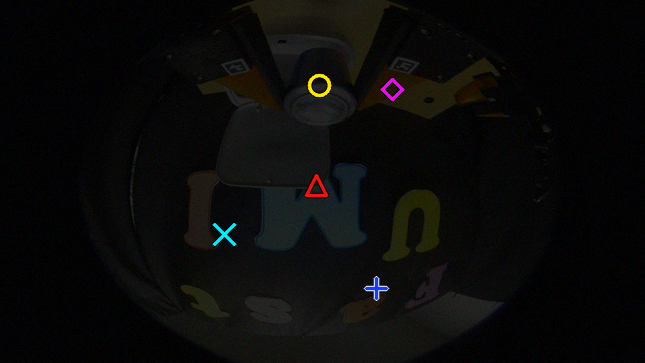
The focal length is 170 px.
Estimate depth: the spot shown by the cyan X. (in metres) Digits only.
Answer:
0.394
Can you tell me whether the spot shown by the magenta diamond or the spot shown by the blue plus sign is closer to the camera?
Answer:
spot shown by the magenta diamond
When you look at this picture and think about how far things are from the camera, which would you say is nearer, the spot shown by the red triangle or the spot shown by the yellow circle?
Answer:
spot shown by the yellow circle
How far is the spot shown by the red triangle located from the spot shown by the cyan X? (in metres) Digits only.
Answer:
0.379
